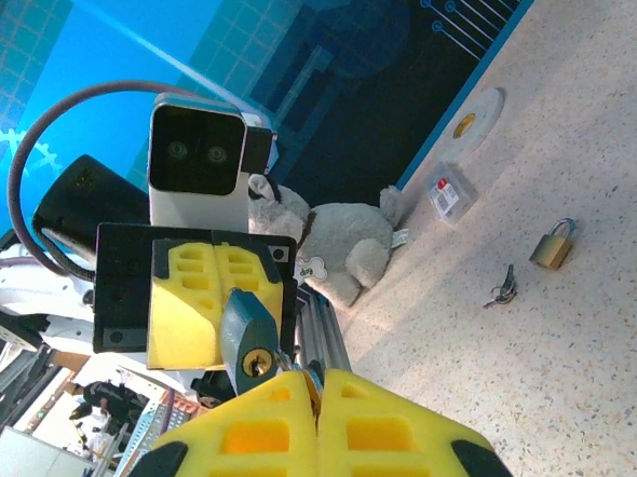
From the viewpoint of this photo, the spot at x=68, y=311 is 14.9 in away.
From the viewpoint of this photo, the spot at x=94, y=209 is 10.0 in away.
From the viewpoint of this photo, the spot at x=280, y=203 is 22.1 in away.
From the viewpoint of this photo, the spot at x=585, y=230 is 12.4 in away.
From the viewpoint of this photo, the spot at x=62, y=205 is 9.7 in away.
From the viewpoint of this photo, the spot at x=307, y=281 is 23.4 in away.
